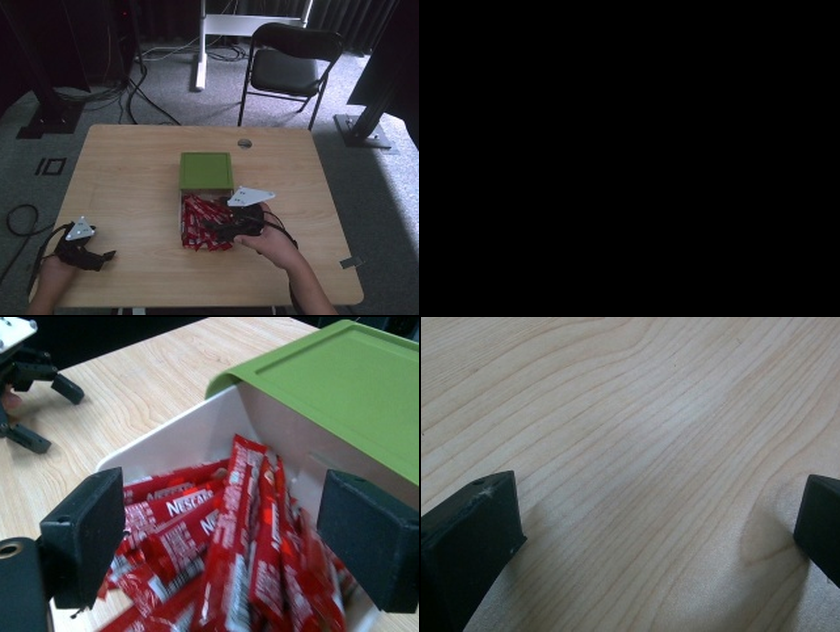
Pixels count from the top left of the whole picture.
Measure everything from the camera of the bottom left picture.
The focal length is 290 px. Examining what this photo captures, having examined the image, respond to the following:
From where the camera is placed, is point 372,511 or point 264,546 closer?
point 372,511

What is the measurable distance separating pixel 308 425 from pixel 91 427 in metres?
0.265

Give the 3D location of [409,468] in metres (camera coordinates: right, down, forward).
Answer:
(0.087, -0.003, 0.129)

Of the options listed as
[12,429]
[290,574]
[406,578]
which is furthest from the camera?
[12,429]

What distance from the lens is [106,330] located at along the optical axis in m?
0.556

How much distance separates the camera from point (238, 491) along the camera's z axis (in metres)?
0.175

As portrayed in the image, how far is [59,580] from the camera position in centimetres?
6.5

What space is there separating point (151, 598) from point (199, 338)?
0.464 metres

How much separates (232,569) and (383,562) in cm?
7.2

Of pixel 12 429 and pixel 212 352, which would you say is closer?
pixel 12 429

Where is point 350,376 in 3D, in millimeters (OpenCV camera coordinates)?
(87, -61, 182)

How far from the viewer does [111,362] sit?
447mm

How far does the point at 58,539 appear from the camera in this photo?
0.207 feet

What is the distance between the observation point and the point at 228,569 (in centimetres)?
13.2

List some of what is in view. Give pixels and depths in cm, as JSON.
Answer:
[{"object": "white box", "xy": [178, 441], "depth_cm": 18.6}]

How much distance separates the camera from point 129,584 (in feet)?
0.463

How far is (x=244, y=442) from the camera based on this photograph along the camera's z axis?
8.55 inches

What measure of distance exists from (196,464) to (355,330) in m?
0.159
